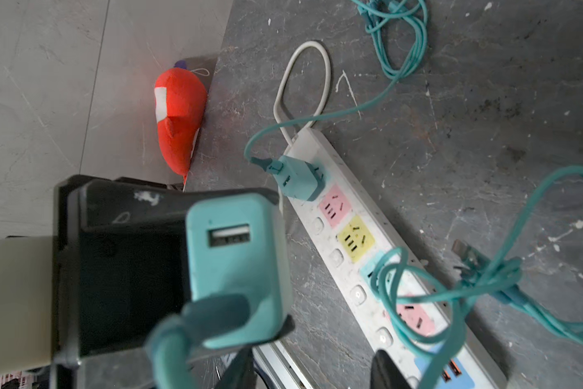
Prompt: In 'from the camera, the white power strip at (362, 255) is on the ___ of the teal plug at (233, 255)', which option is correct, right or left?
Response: right

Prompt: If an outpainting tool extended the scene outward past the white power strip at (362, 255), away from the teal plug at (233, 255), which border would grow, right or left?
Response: right

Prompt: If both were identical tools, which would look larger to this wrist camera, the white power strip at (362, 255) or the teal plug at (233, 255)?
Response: the teal plug

